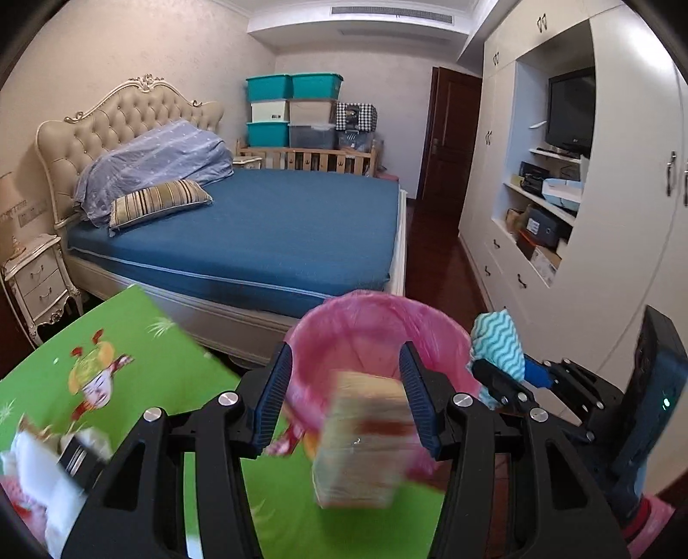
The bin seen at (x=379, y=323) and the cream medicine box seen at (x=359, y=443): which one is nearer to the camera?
Should be the cream medicine box.
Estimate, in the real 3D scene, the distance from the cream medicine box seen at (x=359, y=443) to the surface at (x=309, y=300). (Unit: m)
I'd say 0.62m.
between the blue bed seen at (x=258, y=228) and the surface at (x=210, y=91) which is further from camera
The surface at (x=210, y=91) is further.
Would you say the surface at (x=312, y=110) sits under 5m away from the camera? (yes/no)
yes
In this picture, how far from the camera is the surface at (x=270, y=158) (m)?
2.96m, roughly.
